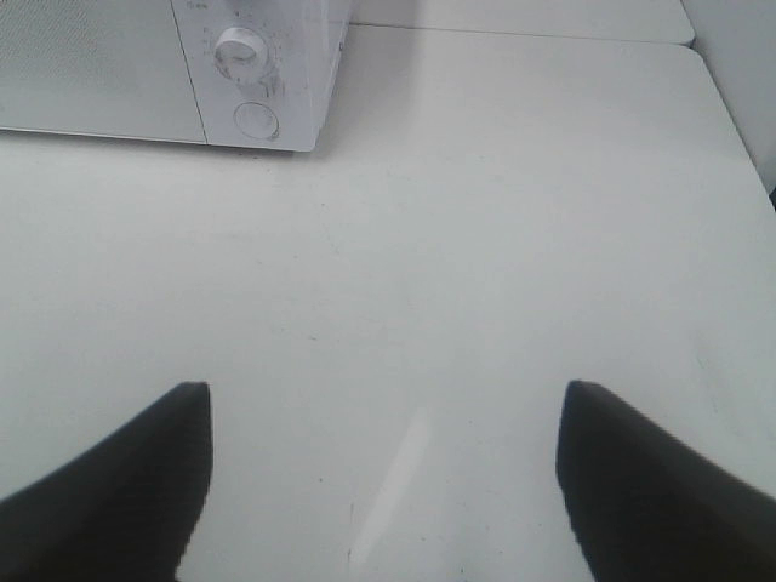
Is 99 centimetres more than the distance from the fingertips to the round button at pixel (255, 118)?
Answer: Yep
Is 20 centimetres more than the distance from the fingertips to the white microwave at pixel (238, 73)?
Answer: Nope
